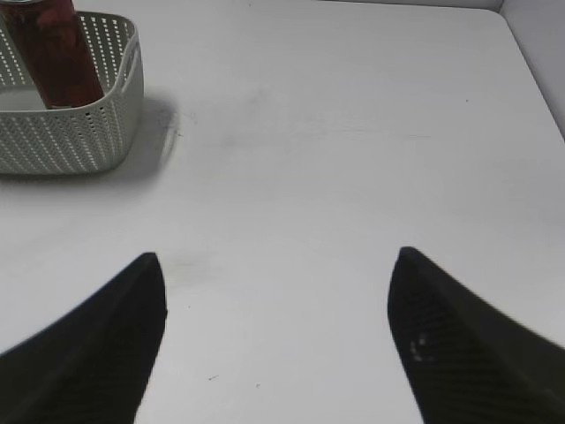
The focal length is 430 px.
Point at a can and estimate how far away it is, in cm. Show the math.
Position in the image: (57, 53)
Edge pixels: (22, 60), (84, 36)
Size in pixels = √((84 − 22)² + (60 − 36)²) = 66 px
Real size ≈ 5.1 cm
Depth = focal length × real size ÷ size in pixels = 430 × 5.1 ÷ 66 = 33.2 cm
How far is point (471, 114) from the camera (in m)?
0.48
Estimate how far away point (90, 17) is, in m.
0.41
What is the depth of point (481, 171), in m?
0.42
